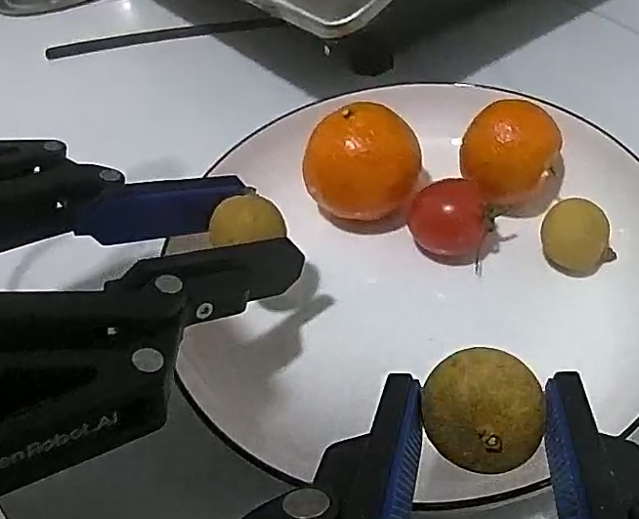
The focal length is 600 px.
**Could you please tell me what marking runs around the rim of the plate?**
A thin dark line

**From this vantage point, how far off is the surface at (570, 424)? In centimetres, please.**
9.4

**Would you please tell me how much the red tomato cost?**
Can't tell from the photo

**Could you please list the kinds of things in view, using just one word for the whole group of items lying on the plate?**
Produce

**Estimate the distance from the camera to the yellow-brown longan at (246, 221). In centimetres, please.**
18.3

